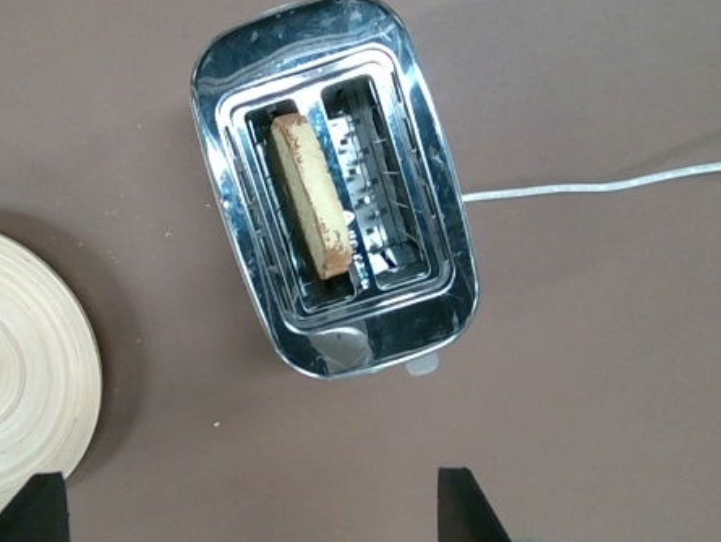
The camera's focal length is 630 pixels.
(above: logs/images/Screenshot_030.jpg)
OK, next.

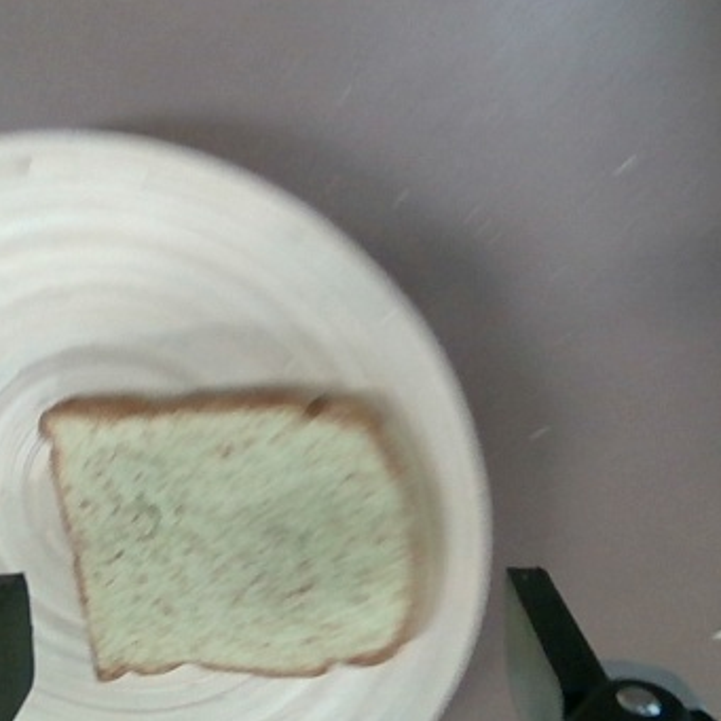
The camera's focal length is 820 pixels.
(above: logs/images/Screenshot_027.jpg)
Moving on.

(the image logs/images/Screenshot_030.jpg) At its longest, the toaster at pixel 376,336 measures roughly 24.5 cm.
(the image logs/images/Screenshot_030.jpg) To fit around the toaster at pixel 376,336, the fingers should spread 15.4 cm.
